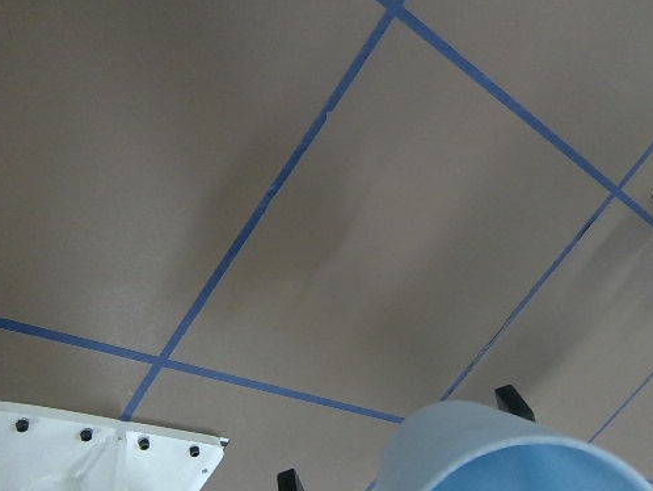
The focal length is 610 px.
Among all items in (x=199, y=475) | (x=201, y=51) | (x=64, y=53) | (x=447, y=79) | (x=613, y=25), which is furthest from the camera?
(x=199, y=475)

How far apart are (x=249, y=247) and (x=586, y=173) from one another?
0.399 metres

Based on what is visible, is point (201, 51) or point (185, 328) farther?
point (185, 328)

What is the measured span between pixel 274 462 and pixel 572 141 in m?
0.513

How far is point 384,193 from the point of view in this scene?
0.601 meters

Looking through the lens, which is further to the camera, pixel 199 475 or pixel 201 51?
pixel 199 475

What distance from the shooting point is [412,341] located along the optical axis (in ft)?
2.400

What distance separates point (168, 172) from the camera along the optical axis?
50.7cm

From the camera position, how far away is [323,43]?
500mm

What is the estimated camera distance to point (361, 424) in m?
0.777

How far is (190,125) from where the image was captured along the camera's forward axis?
0.494 meters

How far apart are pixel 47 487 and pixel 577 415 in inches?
30.56

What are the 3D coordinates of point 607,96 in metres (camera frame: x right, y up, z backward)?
(0.300, 0.159, -0.645)

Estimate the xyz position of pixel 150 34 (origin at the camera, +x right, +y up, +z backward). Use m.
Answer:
(-0.128, 0.153, -0.448)

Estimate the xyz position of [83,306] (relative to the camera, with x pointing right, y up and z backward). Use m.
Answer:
(-0.214, -0.054, -0.541)

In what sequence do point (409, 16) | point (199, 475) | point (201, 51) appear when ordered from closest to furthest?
point (201, 51), point (409, 16), point (199, 475)

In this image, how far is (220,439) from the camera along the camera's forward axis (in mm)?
692

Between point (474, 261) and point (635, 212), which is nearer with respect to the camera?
point (474, 261)

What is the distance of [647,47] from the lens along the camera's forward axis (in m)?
0.630

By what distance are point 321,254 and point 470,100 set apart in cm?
20.6

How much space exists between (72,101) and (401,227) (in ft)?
1.086

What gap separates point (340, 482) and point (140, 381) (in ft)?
1.148

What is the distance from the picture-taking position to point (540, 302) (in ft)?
2.577
